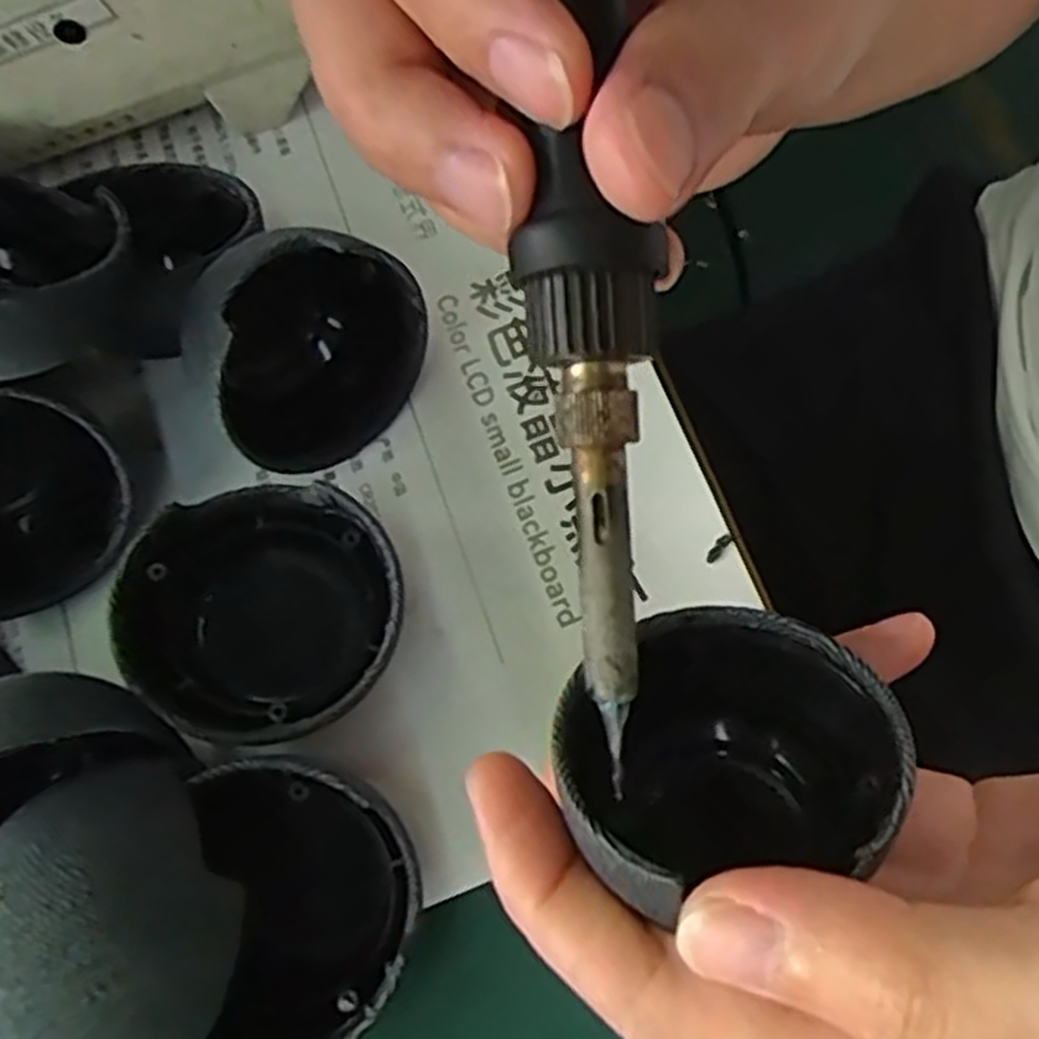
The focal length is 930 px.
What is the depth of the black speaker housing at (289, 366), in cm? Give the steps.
Edge pixels: (180, 344), (428, 344)
Actual size: about 6.3 cm
Apparent size = 428 - 180 = 248 px
Distance from the camera = focal length * actual size / apparent size = 930 * 6.3 / 248 = 23.6 cm
